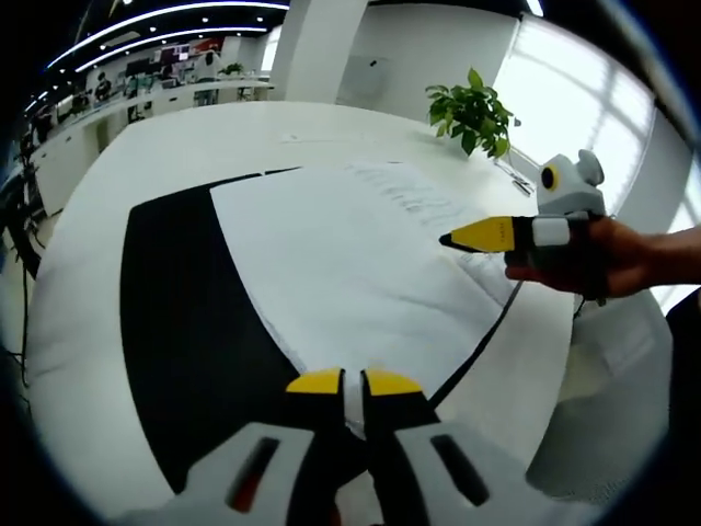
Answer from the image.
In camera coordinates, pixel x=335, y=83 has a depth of 233 centimetres.
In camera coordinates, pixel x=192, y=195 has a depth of 22 centimetres.
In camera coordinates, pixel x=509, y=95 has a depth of 149 centimetres.
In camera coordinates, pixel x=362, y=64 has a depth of 244 centimetres.
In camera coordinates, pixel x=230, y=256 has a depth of 17 centimetres.
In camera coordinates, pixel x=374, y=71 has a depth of 240 centimetres.
